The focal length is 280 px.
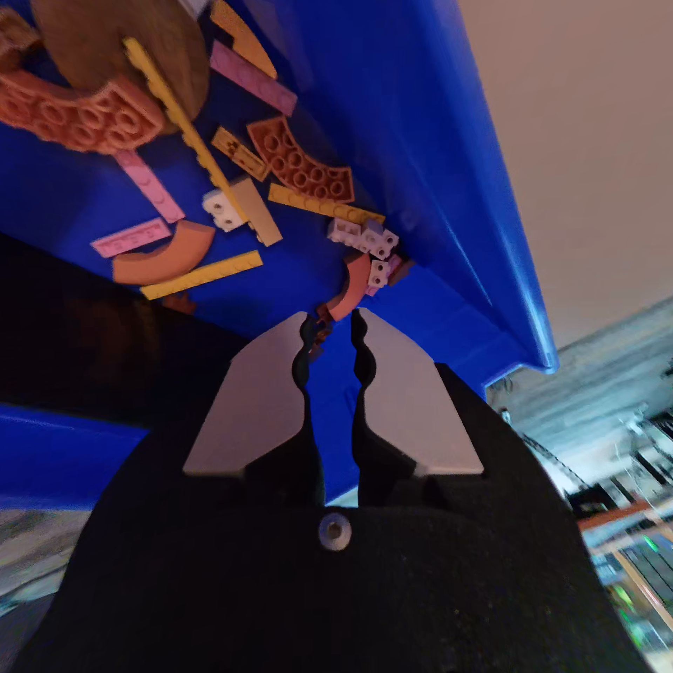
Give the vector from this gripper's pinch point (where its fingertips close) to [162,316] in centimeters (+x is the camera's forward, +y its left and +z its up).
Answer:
(1.3, 9.5, 0.1)

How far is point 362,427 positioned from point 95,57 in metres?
0.145

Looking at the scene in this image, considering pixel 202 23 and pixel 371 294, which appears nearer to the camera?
pixel 202 23

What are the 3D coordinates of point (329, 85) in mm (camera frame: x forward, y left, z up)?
(81, 2, 72)

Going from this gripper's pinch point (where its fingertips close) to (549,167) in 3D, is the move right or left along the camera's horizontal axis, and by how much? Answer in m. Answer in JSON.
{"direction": "right", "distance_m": 0.128}

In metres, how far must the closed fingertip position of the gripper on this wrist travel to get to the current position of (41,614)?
1.271

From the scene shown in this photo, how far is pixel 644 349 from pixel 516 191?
97.75 inches

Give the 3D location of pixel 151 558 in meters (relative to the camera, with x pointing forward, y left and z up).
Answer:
(0.046, 0.030, -0.036)

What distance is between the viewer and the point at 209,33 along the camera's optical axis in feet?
0.330

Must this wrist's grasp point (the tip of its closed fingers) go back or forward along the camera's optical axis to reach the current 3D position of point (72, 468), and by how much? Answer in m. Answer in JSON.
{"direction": "forward", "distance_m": 0.052}

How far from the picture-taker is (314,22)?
0.061m

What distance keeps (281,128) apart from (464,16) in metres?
0.088

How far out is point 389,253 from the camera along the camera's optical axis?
6.99 inches

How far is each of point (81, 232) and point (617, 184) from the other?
0.310 m

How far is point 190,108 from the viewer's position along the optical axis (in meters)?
0.108

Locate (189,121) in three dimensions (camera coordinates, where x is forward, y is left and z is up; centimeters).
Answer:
(10.5, 5.4, 8.0)

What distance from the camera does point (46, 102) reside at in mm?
91

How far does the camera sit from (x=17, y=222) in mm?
119

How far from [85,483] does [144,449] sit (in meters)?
0.199

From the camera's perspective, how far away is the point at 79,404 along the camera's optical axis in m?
0.105

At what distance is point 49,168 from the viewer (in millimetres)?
111

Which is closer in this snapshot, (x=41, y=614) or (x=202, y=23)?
(x=202, y=23)

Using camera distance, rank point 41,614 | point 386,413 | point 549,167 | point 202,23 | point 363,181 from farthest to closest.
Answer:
point 41,614
point 549,167
point 363,181
point 202,23
point 386,413

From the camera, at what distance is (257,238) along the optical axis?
15.1 centimetres

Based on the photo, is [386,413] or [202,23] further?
[202,23]

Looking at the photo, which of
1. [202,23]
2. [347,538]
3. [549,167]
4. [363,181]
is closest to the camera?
[347,538]

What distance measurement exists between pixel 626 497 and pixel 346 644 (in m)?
6.171
